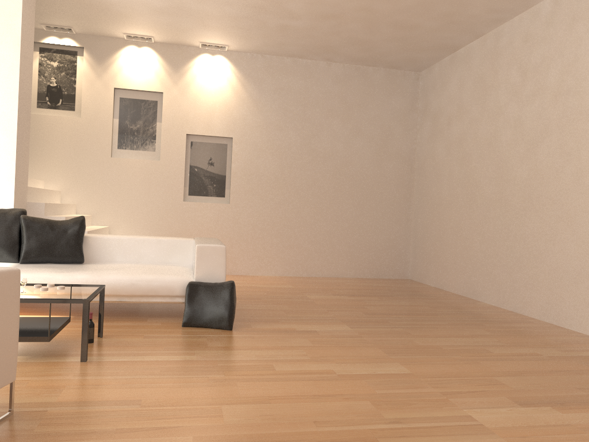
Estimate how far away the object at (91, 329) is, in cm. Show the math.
Edge pixels: (91, 312), (90, 343)
Actual size ≈ 23.9 cm
Apparent size = √((91 - 90)² + (343 - 312)²) = 31 px
Focal length ≈ 510 px
Depth = focal length · actual size / apparent size = 510 · 23.9 / 31 = 393.2 cm
